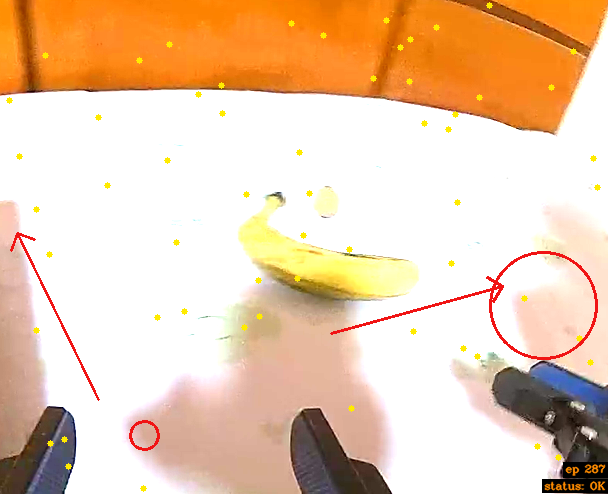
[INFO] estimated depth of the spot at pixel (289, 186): 378 mm
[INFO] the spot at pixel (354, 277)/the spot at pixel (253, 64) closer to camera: The spot at pixel (354, 277)
